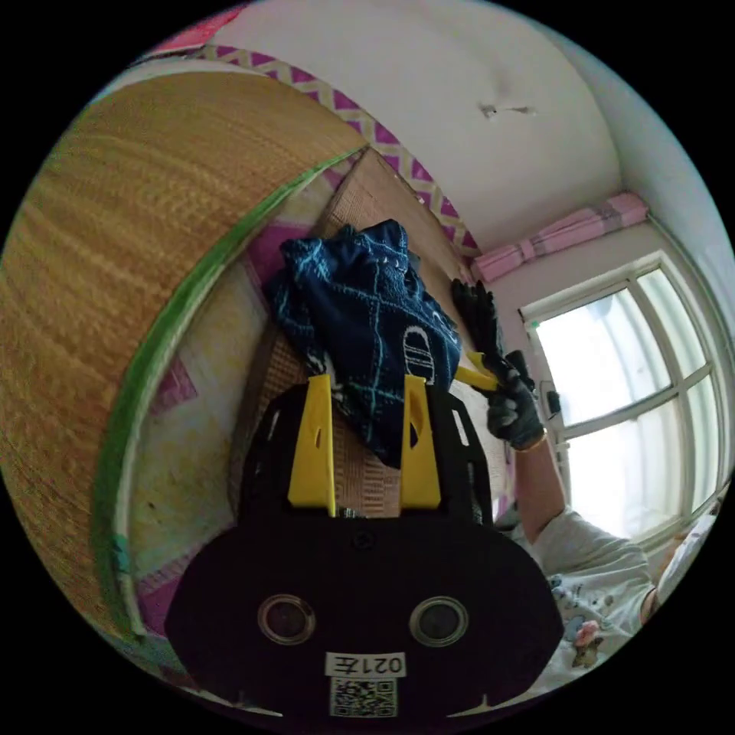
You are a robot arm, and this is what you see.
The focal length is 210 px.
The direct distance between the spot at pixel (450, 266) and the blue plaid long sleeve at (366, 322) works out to 1143 mm.
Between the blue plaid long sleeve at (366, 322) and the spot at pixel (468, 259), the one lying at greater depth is the spot at pixel (468, 259).
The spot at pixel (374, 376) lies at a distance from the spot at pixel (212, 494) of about 188 mm.
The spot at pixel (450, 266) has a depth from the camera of 1117 mm.
